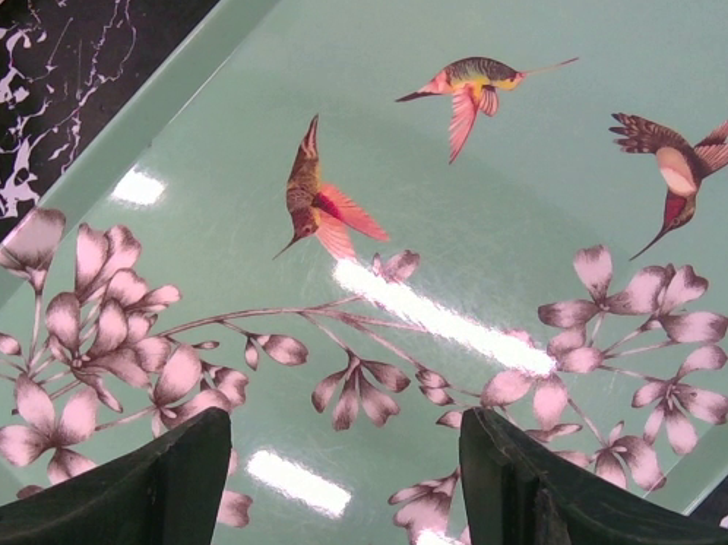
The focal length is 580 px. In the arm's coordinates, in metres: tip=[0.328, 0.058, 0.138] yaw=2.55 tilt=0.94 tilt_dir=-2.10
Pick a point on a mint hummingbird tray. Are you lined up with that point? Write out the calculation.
Mint hummingbird tray: pixel (535, 173)
Going straight down, the gripper lands at: (373, 405)
Offset right in the image ≈ 0.076 m
Offset up in the image ≈ 0.106 m
Image right, in the arm's axes = (cos(yaw), sin(yaw)) = (cos(2.55), sin(2.55)) = (-0.830, 0.558)
Image up, in the arm's axes = (-sin(yaw), cos(yaw)) = (-0.558, -0.830)
Move = offset right * image right + offset up * image up = 0.076 * (-0.830, 0.558) + 0.106 * (-0.558, -0.830) = (-0.122, -0.046) m
New position = tip + move = (0.328, 0.058) + (-0.122, -0.046) = (0.206, 0.012) m
Length of the move = sqrt((-0.122)^2 + (-0.046)^2) = 0.130 m
Lined up (within 0.02 m)? 0.130 >= 0.02, so no
